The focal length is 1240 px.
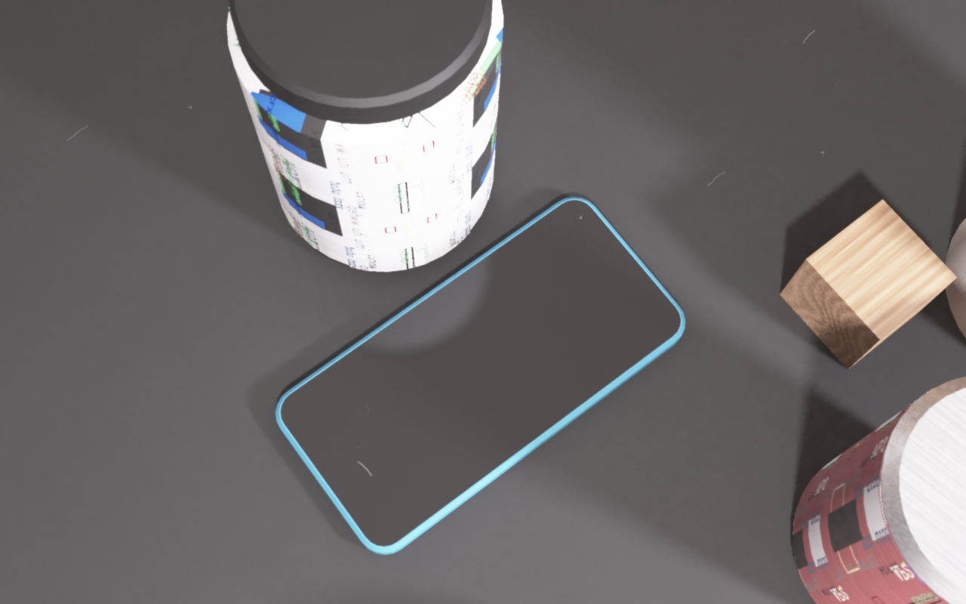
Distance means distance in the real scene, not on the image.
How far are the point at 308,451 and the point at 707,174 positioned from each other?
197 mm

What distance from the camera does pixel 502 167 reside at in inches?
20.11

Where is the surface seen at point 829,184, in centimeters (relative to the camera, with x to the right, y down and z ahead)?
(14.2, -4.8, 51.1)

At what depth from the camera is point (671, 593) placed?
1.498 feet

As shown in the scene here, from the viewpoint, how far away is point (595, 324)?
48.1 cm

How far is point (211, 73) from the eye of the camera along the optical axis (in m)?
0.52

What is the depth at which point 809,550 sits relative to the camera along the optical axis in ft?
1.44

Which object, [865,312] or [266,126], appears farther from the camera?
[865,312]

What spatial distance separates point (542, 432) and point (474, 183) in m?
0.10

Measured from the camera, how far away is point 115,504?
46.3 cm

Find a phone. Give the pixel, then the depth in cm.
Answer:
[478, 374], 47.4 cm

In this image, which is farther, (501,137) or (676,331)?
(501,137)

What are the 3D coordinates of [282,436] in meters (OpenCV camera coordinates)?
(-0.076, 0.051, 0.473)

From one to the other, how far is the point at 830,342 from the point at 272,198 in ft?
0.75

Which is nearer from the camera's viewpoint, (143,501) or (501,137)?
(143,501)

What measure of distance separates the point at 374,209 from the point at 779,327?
0.561 feet

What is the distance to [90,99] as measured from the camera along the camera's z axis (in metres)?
0.52

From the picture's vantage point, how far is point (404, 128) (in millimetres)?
383
